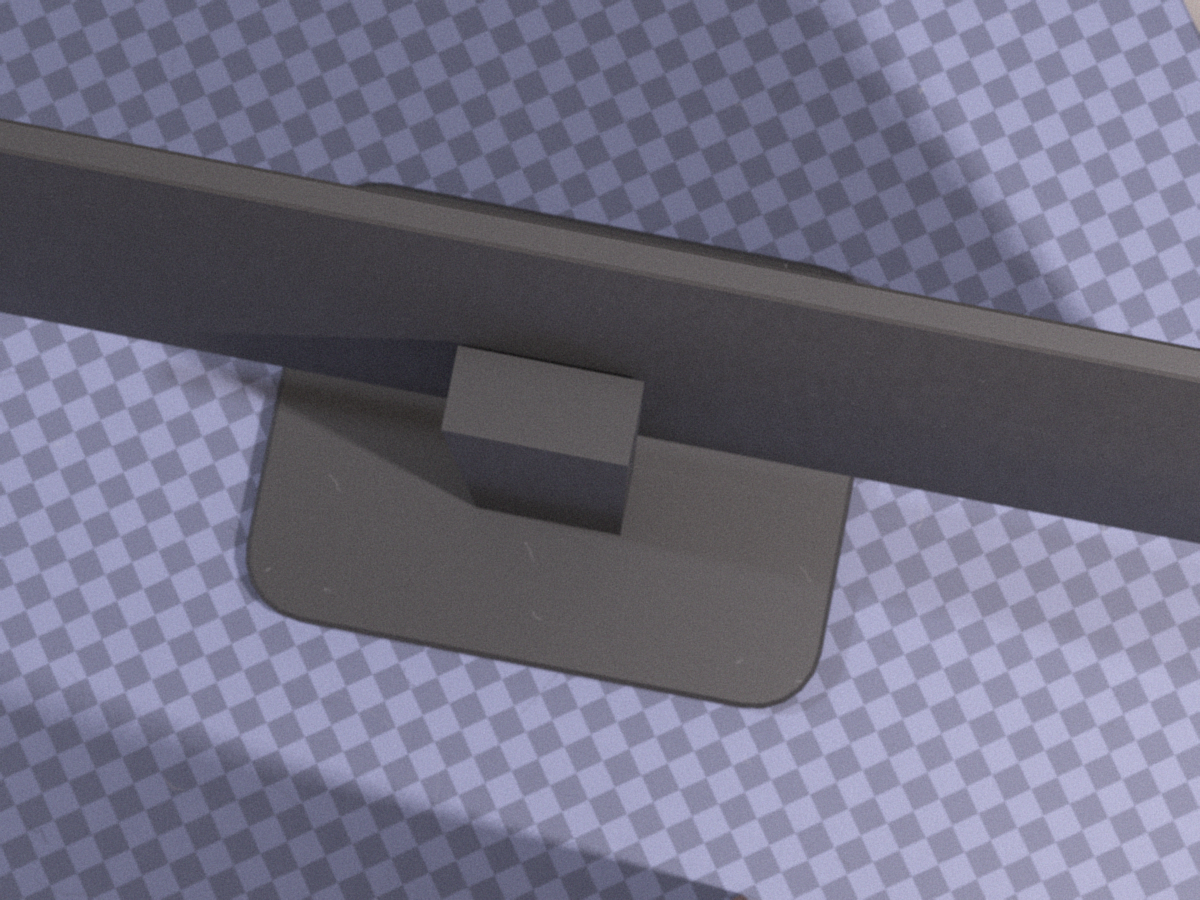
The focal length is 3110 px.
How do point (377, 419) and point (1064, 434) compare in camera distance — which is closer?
point (1064, 434)

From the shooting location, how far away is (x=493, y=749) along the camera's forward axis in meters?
1.17

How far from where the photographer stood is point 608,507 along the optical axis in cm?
105.4

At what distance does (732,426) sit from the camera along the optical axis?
0.98m

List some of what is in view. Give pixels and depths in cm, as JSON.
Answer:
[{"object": "monitor", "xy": [568, 406], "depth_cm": 90.2}]

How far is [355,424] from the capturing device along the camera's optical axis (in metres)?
1.17

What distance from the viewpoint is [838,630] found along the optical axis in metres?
1.18

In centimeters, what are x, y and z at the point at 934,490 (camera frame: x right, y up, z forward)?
(11.3, -1.4, 105.3)

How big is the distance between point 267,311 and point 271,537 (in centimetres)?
25.8

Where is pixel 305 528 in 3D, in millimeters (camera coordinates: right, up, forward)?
(-111, -29, 1169)

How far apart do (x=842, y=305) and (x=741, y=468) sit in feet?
1.48

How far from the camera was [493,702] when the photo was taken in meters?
1.17

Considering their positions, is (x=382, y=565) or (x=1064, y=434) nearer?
(x=1064, y=434)

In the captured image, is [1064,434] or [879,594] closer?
[1064,434]

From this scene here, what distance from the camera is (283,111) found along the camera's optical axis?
119.5 cm

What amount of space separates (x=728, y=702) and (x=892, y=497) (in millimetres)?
100

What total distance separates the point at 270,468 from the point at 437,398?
0.223 feet

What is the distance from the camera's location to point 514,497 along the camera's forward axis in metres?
1.09
